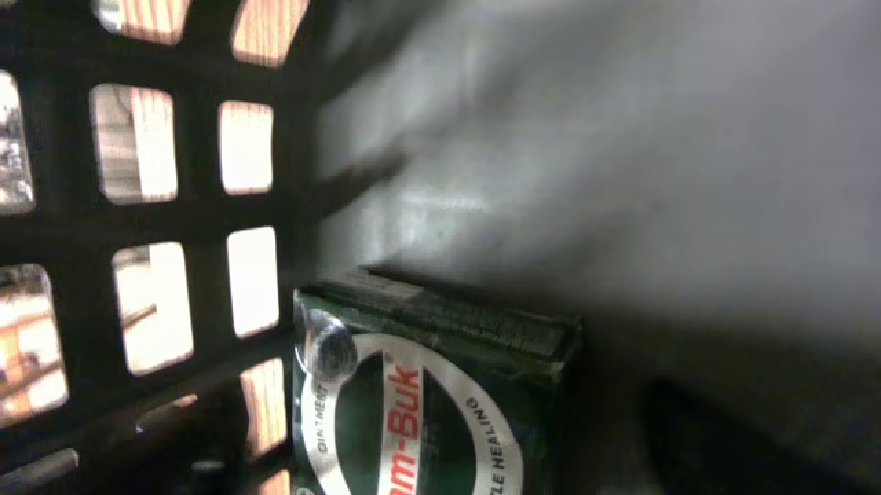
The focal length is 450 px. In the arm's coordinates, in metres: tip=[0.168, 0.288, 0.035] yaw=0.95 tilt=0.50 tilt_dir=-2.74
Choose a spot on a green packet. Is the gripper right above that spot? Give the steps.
Green packet: pixel (432, 424)
Going straight down, the gripper lands at: (439, 406)
Gap right in the image ~ 0.000 m
Gap up in the image ~ -0.003 m
Image right, in the arm's axes = (cos(yaw), sin(yaw)) = (cos(0.95), sin(0.95)) = (0.582, 0.813)
Image up, in the arm's axes = (-sin(yaw), cos(yaw)) = (-0.813, 0.582)
Move = gap right * image right + gap up * image up = 0.000 * (0.582, 0.813) + (-0.003) * (-0.813, 0.582) = (0.002, -0.002) m
New position = tip + move = (0.168, 0.288) + (0.002, -0.002) = (0.170, 0.286) m
Length of the move = sqrt(0.002**2 + (-0.002)**2) = 0.003 m
Lined up (within 0.02 m)? 0.003 < 0.02, so yes
